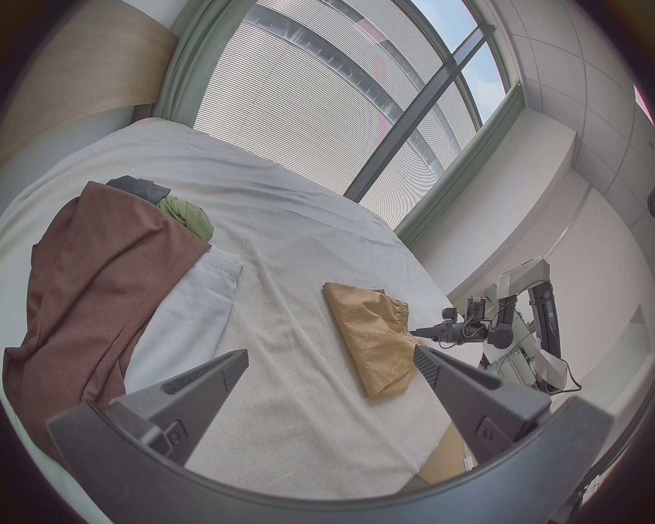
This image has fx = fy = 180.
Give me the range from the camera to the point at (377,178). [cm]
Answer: about 144.7 cm
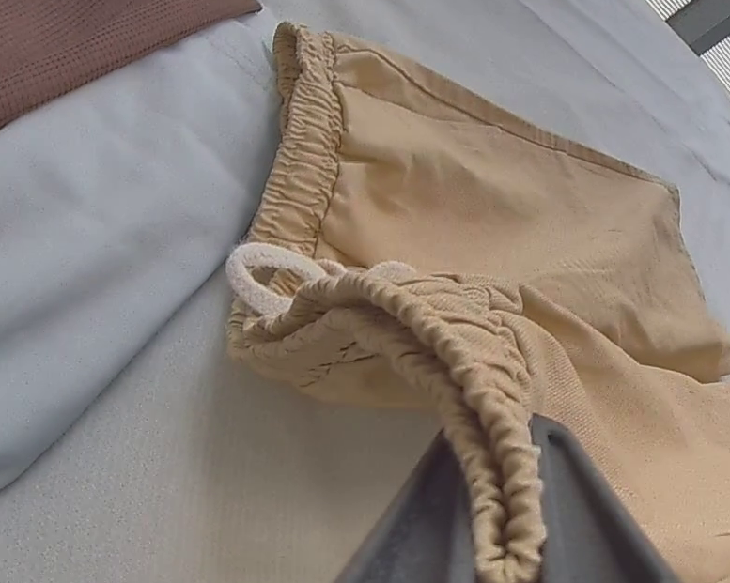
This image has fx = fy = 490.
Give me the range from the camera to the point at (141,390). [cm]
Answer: about 18.6 cm
